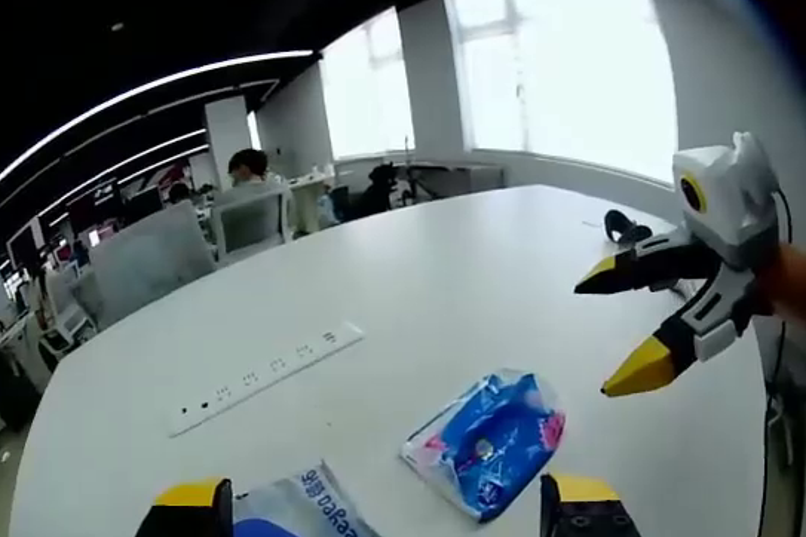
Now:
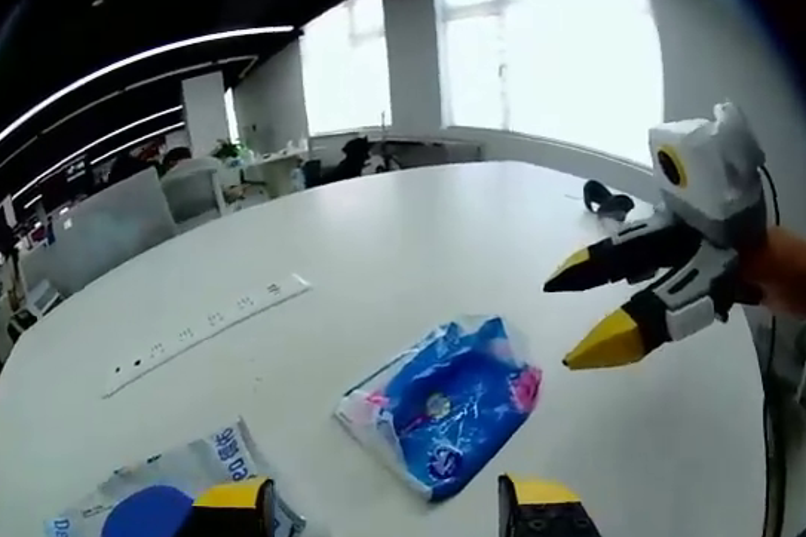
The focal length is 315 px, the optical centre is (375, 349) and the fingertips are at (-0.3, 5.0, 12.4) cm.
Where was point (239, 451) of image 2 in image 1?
[325, 490]
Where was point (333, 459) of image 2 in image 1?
[401, 492]
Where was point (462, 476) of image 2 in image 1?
[502, 503]
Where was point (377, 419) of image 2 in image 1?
[440, 462]
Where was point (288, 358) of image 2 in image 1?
[353, 405]
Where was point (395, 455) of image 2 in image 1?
[454, 489]
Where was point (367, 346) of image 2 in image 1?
[417, 392]
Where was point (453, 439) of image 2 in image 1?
[496, 475]
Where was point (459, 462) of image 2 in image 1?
[500, 492]
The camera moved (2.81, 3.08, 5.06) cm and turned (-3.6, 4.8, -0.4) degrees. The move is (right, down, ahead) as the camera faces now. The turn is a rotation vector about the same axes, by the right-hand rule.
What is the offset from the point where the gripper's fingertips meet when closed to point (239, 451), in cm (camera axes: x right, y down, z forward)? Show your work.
Match in image 1: (325, 490)
Lens distortion: too large to triangulate
Estimated depth ≈ 18.6 cm
Right of the camera ≈ -8.9 cm
Down from the camera ≈ 6.7 cm
From the fingertips = (right, down, depth) - fingertips = (-8.9, 6.7, 18.6) - (-0.3, 5.0, 12.4) = (-8.6, 1.7, 6.2) cm
If I closed now, would that point be between the fingertips? no
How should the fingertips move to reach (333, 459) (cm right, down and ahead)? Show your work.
Match in image 1: (401, 492)
Lens distortion: too large to triangulate
Estimated depth ≈ 20.0 cm
Right of the camera ≈ -2.8 cm
Down from the camera ≈ 7.3 cm
From the fingertips = (right, down, depth) - fingertips = (-2.8, 7.3, 20.0) - (-0.3, 5.0, 12.4) = (-2.5, 2.3, 7.6) cm
If I closed now, would that point be between the fingertips? no
